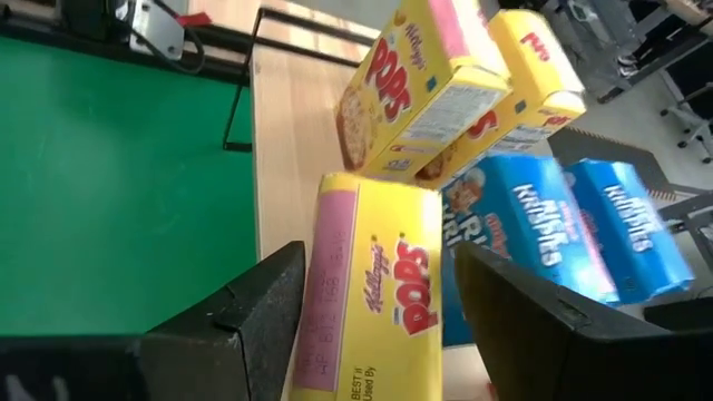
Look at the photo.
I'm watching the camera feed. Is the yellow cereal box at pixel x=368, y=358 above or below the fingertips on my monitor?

below

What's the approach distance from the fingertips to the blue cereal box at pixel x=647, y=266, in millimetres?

49 millimetres

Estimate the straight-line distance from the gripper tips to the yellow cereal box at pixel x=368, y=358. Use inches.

1.2 inches

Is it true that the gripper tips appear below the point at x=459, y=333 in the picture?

no

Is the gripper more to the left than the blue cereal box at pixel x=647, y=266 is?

yes

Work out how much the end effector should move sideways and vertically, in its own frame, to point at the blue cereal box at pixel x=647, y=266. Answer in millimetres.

126 millimetres right / 33 millimetres down

